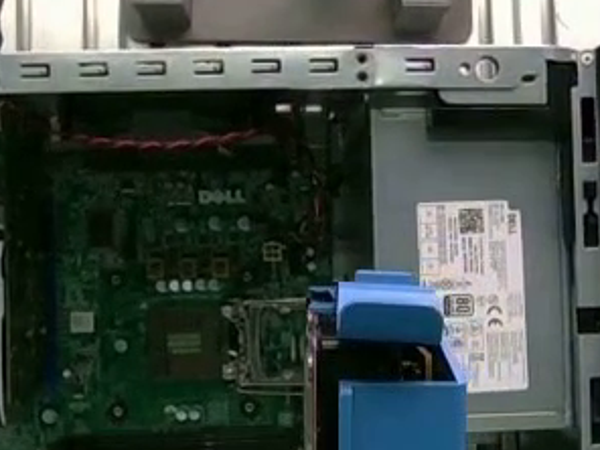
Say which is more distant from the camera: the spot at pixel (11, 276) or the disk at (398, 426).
the spot at pixel (11, 276)
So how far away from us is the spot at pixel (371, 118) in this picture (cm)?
32.7cm
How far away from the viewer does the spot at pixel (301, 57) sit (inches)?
12.2in
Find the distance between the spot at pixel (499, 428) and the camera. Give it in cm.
32.1cm
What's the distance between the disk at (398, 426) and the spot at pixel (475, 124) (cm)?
22.2cm
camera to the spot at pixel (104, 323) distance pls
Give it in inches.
18.0in
